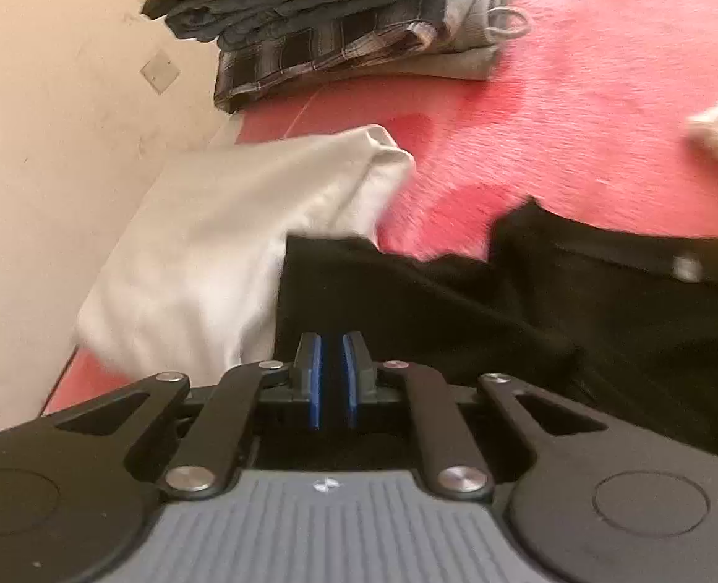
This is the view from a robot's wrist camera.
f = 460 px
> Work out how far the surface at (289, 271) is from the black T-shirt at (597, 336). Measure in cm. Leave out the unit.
14.6
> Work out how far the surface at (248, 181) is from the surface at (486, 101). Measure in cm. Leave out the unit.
16.3
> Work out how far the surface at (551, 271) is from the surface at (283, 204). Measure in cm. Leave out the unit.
14.6
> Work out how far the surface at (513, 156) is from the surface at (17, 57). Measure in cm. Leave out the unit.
90.3
